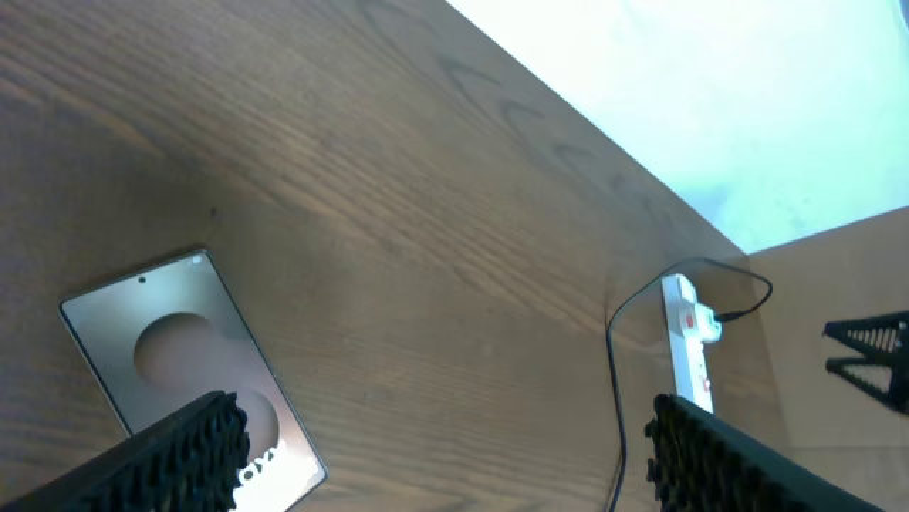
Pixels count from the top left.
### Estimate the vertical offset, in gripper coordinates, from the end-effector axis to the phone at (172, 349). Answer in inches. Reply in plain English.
The up/down move of the end effector in its own frame that lines it up with the phone at (172, 349) is 3.4 in down.

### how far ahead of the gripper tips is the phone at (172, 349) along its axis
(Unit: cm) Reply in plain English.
The along-axis distance from the fingertips to the phone at (172, 349) works out to 13.7 cm.

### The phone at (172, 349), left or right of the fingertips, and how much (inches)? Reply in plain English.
The side-to-side move that centers the gripper on the phone at (172, 349) is 6.3 in left.

